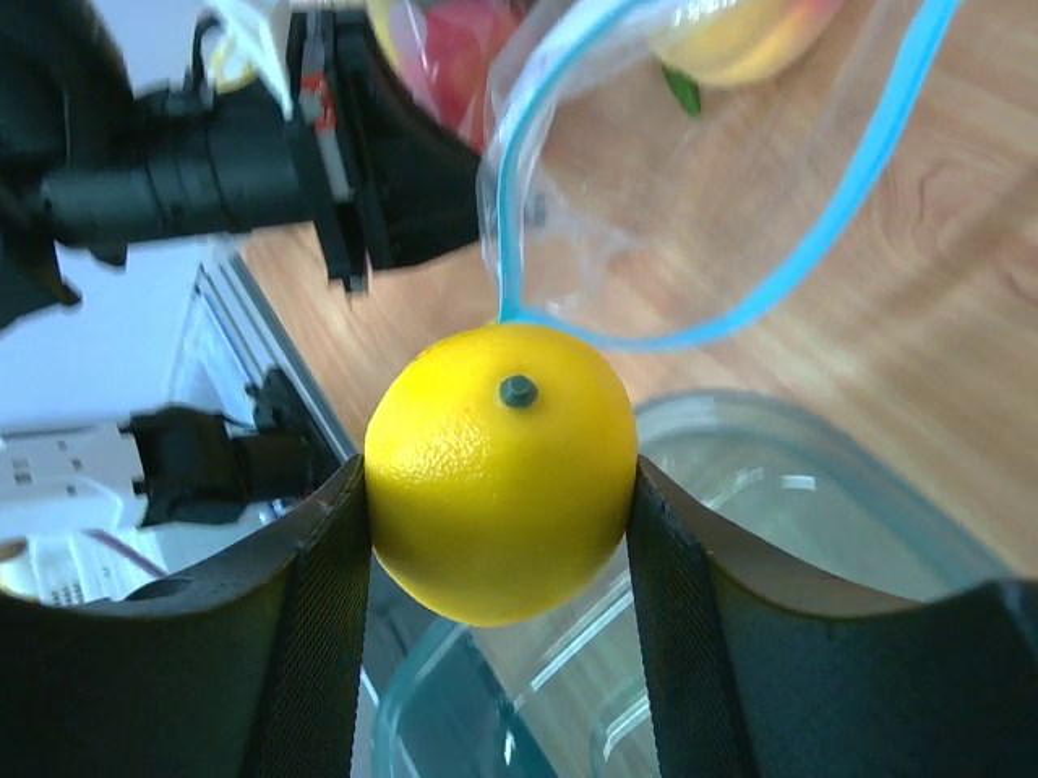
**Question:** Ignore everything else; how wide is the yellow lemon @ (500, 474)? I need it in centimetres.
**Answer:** 5.4

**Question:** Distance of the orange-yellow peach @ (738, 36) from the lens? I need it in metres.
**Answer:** 0.243

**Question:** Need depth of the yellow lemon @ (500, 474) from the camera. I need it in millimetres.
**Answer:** 114

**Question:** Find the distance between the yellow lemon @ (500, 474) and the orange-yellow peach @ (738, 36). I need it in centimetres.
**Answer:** 22.0

